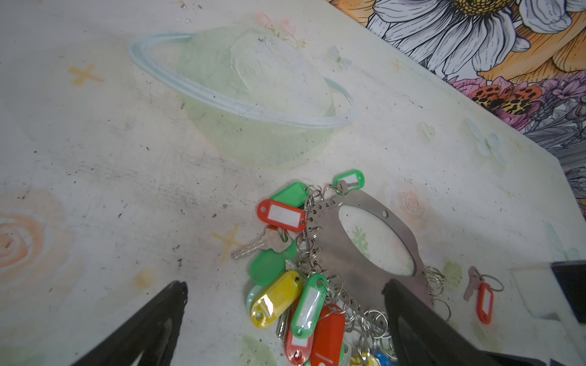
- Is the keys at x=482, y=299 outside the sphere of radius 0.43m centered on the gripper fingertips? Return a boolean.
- false
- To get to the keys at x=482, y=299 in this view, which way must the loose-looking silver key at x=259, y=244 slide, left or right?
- right
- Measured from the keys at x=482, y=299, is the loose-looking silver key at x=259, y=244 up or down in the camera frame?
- up
